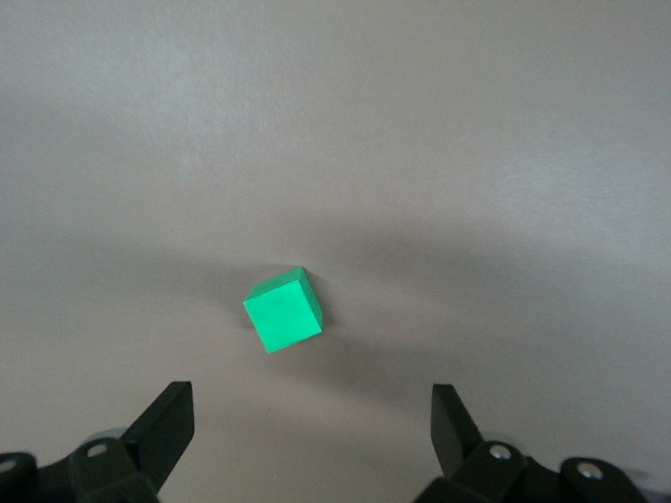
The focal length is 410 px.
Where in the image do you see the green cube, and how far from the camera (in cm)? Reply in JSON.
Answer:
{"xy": [284, 310], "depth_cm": 21.9}

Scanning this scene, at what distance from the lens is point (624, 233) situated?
0.834 feet

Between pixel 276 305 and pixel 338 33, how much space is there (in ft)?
0.519

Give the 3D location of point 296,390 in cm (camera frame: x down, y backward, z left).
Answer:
(9.0, -27.1, 2.8)

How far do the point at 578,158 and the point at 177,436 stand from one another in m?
0.258

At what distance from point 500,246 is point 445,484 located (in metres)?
0.196

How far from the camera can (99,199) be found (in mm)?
248

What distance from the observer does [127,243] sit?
256 millimetres

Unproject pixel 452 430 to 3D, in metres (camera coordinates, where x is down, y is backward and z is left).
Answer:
(0.053, -0.122, -0.034)

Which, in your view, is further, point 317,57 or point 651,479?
point 651,479

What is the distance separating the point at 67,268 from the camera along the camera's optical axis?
9.99 inches

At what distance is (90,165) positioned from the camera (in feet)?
0.795

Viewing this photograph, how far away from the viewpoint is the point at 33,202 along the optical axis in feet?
0.802

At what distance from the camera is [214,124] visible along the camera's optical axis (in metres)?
0.242

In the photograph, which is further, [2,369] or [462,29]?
[2,369]

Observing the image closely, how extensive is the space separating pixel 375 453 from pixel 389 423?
23 millimetres

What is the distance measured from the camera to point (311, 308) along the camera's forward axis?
0.224 m
